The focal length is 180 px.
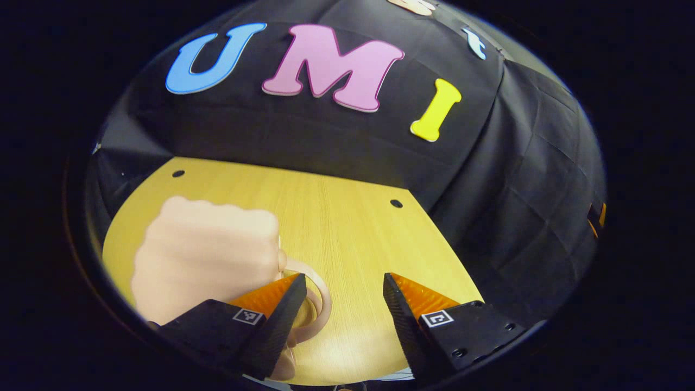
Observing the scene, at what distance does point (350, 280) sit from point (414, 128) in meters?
0.586

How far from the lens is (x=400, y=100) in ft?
1.525

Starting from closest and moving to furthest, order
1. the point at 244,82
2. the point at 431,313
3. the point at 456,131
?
the point at 431,313 → the point at 244,82 → the point at 456,131

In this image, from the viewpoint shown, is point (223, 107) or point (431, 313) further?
point (223, 107)

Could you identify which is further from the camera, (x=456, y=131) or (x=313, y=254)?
(x=456, y=131)

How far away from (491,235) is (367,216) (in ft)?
2.117

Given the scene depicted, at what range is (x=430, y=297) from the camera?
0.085 m

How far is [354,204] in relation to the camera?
0.581 m

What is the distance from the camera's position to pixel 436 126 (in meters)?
0.555

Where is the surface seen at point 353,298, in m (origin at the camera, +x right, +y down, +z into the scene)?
(0.013, 0.229, 0.298)

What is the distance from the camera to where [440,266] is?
0.433 m

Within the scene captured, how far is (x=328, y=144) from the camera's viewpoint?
0.553 meters

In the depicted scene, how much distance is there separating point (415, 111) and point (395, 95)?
10.1 centimetres

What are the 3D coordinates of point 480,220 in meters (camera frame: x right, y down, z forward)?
(0.682, 0.125, 0.690)

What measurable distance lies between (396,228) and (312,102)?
1.683ft

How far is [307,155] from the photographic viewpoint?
22.50 inches

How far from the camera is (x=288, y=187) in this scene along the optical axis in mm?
554

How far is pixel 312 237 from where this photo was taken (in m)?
0.410

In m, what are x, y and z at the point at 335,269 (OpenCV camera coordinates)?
(-0.025, 0.176, 0.349)

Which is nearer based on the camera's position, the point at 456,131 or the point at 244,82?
the point at 244,82

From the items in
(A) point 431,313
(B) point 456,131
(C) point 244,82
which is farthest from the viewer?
(B) point 456,131

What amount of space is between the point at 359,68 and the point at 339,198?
0.483 m

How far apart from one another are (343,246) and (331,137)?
0.383 meters
